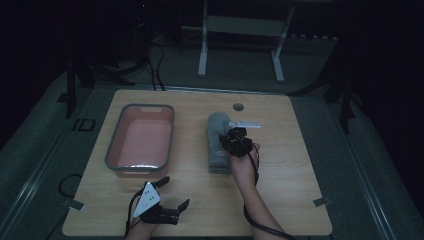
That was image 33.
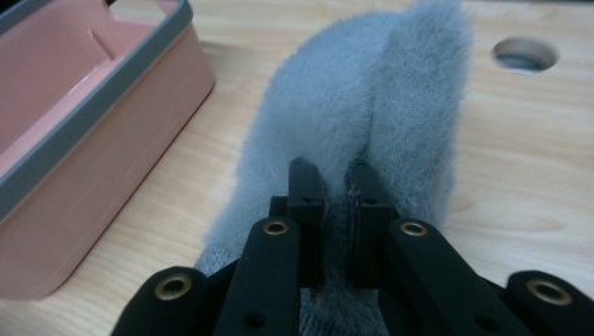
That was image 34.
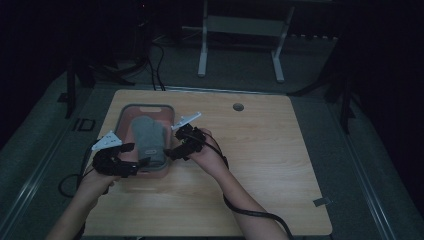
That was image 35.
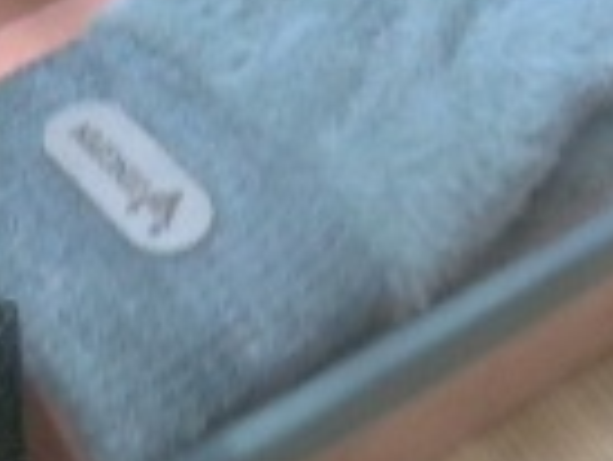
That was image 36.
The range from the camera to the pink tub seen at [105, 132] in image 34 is 0.210 m.
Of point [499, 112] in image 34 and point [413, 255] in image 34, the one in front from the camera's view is point [413, 255] in image 34.
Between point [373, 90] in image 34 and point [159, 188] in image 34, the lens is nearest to point [373, 90] in image 34.
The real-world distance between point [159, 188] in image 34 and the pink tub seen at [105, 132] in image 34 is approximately 0.065 m.
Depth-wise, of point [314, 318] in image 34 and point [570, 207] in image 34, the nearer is point [314, 318] in image 34.
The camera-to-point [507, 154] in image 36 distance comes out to 0.182 m.
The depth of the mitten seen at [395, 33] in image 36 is 0.189 m.
